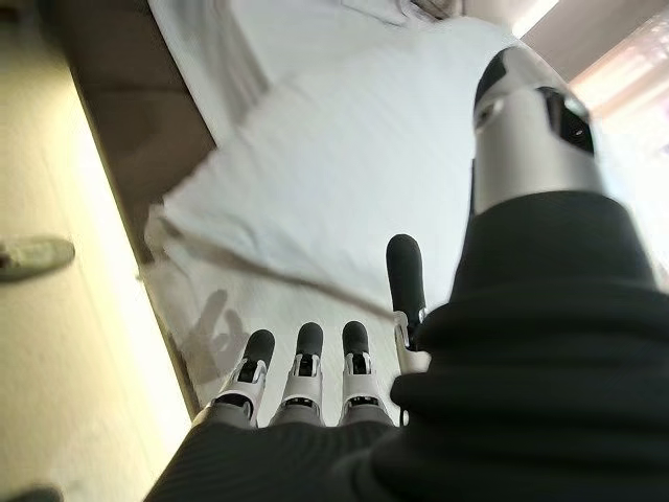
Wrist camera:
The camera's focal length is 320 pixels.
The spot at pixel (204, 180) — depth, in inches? Approximately 13.9 inches
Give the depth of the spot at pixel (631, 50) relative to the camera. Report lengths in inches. Approximately 84.1 inches
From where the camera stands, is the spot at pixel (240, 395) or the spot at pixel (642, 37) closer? The spot at pixel (240, 395)
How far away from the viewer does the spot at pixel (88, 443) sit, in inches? Approximately 18.5 inches
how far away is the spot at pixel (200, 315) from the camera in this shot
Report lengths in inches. Approximately 14.5 inches
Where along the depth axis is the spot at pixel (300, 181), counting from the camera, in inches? Approximately 13.5 inches
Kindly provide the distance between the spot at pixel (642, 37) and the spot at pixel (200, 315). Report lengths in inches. Approximately 124.0 inches
